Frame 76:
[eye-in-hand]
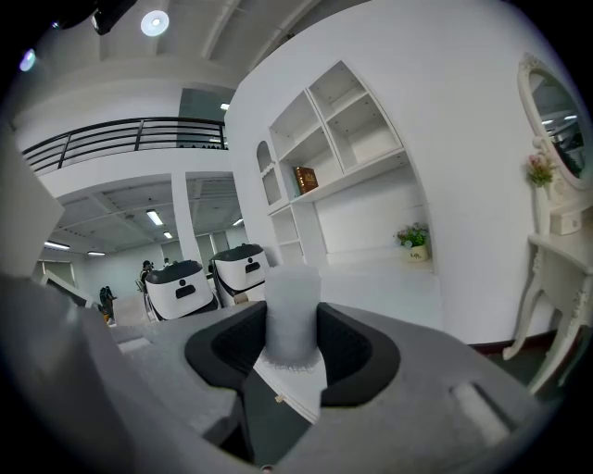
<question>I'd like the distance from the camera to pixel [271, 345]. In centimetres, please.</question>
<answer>9.6 centimetres.</answer>
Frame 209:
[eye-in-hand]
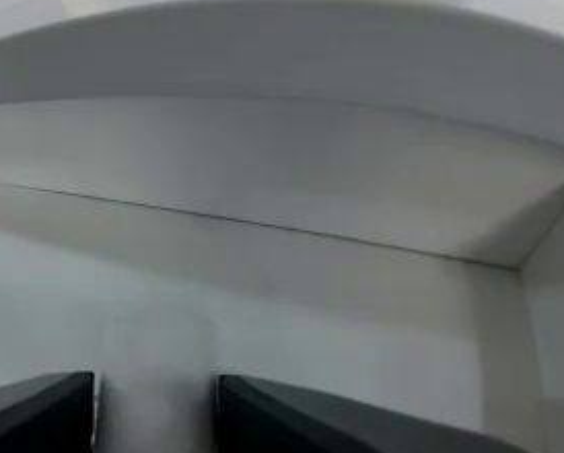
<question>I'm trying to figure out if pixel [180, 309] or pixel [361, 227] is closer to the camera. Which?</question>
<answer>Pixel [180, 309].</answer>
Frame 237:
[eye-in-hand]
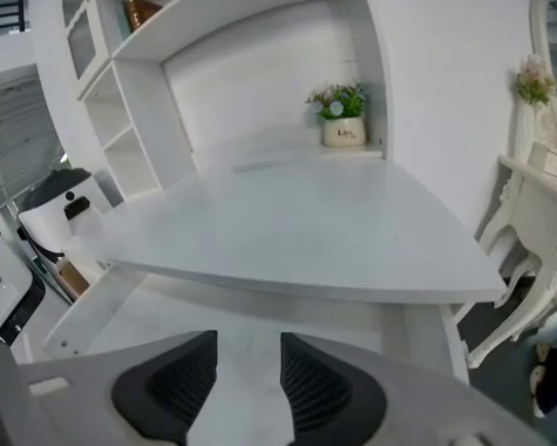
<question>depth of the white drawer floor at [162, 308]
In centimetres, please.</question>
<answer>26.4 centimetres.</answer>
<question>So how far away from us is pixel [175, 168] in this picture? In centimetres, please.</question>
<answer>62.3 centimetres.</answer>
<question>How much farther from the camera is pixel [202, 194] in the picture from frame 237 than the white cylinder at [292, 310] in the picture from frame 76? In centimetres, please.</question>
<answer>28.7 centimetres.</answer>
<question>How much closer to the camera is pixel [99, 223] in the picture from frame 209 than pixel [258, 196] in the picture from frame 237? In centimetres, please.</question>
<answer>12.9 centimetres.</answer>
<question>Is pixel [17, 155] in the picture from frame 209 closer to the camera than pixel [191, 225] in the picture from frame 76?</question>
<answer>Yes.</answer>
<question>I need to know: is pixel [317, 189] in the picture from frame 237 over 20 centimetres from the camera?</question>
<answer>Yes.</answer>
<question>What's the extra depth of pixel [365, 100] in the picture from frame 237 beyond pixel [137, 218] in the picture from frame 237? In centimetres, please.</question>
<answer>8.3 centimetres.</answer>
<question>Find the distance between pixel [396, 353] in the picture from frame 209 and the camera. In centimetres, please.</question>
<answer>13.5 centimetres.</answer>
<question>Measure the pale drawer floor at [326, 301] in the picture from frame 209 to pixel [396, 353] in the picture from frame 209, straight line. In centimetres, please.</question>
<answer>3.7 centimetres.</answer>
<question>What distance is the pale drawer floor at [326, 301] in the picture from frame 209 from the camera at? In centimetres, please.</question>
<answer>14.9 centimetres.</answer>
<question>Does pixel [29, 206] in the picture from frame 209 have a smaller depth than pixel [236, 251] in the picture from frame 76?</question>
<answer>Yes.</answer>
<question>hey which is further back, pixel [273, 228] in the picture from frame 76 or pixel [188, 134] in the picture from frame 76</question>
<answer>Pixel [188, 134] in the picture from frame 76.</answer>
